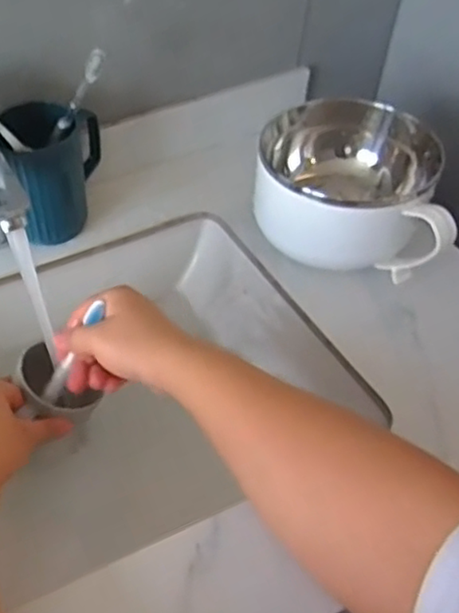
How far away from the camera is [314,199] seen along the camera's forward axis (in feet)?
1.80

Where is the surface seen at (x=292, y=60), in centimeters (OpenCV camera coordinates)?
(6.5, -27.0, 74.8)

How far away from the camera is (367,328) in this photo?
0.57m

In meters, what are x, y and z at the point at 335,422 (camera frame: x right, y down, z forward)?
(0.065, 0.075, 0.412)

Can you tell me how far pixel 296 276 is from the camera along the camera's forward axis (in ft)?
2.01

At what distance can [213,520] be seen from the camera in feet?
1.41

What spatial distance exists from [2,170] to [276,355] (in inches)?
11.52

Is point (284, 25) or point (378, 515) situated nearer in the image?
point (378, 515)

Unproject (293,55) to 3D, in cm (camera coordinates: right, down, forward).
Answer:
(6.6, -27.4, 74.5)

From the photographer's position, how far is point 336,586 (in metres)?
0.38

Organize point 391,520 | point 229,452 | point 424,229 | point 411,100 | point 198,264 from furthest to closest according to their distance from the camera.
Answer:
point 411,100 → point 198,264 → point 424,229 → point 229,452 → point 391,520

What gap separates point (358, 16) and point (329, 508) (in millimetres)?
585

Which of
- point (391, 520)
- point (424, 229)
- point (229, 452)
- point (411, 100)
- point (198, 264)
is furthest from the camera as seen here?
point (411, 100)

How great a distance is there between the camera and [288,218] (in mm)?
565

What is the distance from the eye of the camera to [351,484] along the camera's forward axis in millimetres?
380

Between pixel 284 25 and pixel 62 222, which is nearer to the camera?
pixel 62 222

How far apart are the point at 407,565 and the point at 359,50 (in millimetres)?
614

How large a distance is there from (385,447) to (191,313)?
1.092ft

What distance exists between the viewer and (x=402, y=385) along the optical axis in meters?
0.53

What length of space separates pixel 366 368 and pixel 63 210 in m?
0.31

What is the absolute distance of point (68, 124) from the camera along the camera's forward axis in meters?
0.58

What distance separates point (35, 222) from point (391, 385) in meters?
0.35

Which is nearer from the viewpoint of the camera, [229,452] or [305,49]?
[229,452]
